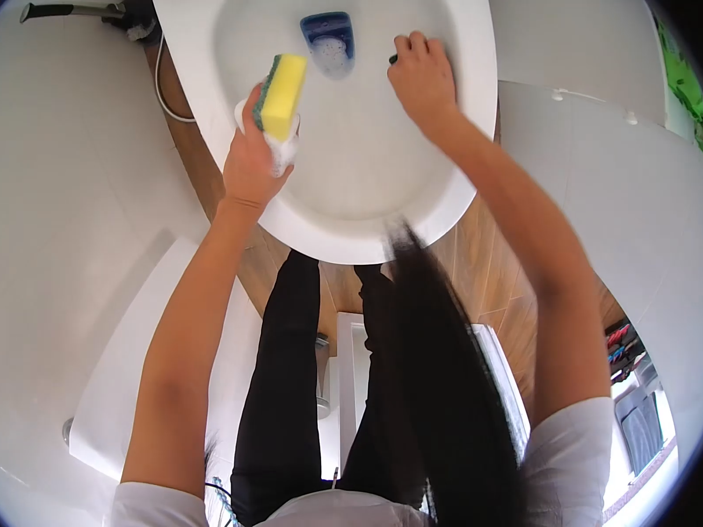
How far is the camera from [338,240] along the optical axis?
0.363 m

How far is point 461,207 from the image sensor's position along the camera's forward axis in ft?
1.105

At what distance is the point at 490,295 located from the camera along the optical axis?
100.3 centimetres

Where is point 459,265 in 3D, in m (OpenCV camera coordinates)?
(0.379, 0.007, 0.893)

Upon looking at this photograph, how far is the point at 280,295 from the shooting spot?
0.558 meters

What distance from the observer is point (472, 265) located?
2.951ft

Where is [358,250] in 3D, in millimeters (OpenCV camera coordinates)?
(9, -19, 375)

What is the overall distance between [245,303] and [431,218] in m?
0.772

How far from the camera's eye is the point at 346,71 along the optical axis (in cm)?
37.3

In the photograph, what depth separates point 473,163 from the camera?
0.226 metres

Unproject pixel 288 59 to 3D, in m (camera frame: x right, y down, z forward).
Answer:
(-0.049, -0.176, 0.179)

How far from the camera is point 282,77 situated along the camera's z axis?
0.179 meters

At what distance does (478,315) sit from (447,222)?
0.877 m

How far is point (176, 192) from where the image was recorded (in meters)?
0.546
